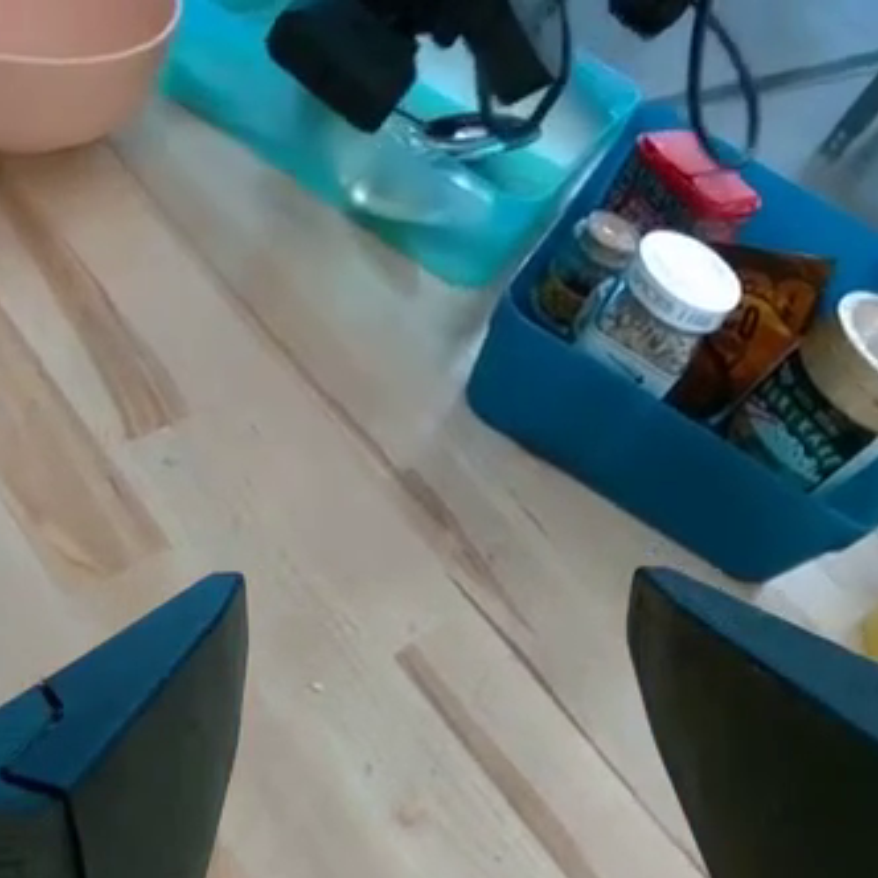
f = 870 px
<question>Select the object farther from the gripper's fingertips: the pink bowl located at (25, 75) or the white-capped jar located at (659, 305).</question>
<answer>pink bowl</answer>
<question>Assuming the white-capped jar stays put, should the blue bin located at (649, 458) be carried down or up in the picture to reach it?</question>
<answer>up</answer>
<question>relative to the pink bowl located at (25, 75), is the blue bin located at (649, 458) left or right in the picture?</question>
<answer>right</answer>
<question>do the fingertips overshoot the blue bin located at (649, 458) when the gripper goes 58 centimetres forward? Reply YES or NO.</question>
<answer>YES</answer>
